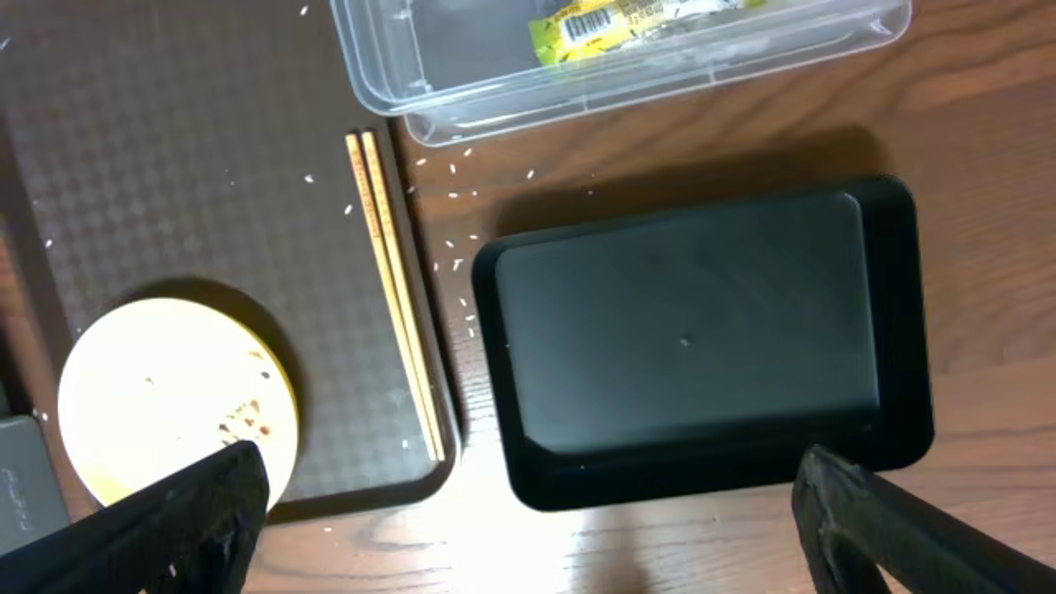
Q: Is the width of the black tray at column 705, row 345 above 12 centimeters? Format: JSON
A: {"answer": true}
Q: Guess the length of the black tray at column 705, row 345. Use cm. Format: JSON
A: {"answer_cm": 27.5}
